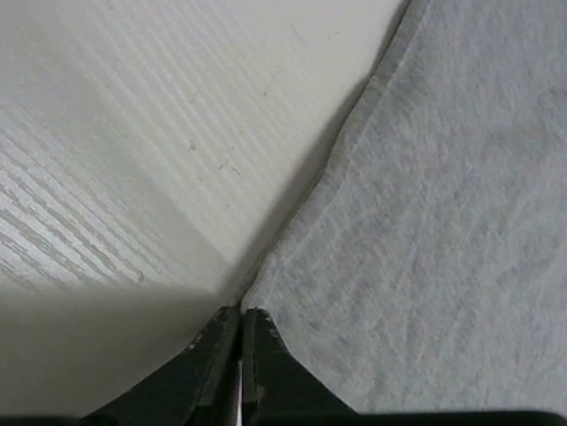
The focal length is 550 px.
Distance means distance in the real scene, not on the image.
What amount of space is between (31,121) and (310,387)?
76 millimetres

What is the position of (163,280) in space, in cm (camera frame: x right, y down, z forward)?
(-3.0, 1.7, 13.7)

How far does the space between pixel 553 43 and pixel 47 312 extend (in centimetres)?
30.5

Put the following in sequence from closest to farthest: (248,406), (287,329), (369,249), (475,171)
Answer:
(248,406) → (287,329) → (369,249) → (475,171)

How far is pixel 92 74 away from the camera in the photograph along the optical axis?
11.9cm

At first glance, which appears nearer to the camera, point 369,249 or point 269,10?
point 269,10

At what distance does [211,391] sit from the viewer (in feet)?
0.284

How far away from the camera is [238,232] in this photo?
0.155m

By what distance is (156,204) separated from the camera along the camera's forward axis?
0.134 meters

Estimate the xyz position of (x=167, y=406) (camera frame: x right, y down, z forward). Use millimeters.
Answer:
(-17, 28, 78)

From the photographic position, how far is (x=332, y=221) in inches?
7.19

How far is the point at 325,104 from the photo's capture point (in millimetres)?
179

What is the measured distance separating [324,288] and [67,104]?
4.04 inches

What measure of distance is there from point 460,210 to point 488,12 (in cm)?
8.8

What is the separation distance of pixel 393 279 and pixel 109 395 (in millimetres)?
124

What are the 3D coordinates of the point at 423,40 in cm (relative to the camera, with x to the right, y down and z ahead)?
(5.2, -6.3, 21.2)

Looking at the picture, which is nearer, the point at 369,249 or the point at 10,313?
the point at 10,313

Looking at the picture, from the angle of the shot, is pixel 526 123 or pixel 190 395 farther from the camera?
pixel 526 123

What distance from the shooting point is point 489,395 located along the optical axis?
305 mm

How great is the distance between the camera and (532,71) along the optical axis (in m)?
0.300

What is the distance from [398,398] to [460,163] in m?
0.105

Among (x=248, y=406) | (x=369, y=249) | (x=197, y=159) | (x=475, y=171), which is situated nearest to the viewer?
(x=248, y=406)

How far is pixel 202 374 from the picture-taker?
0.305ft
